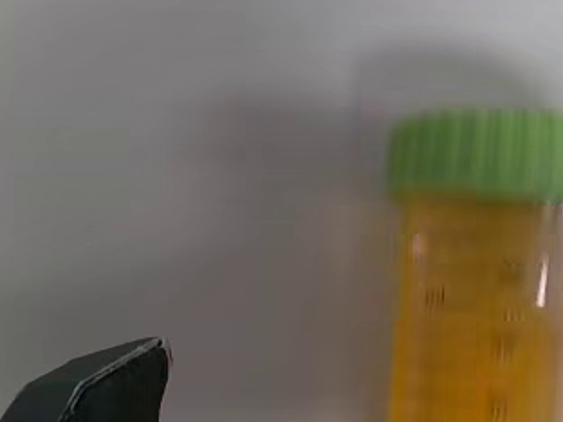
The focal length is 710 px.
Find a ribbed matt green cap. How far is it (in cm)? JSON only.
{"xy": [511, 155], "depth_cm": 10.6}
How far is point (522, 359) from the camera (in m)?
0.11
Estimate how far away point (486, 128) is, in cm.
10.6
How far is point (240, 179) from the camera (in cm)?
12.7
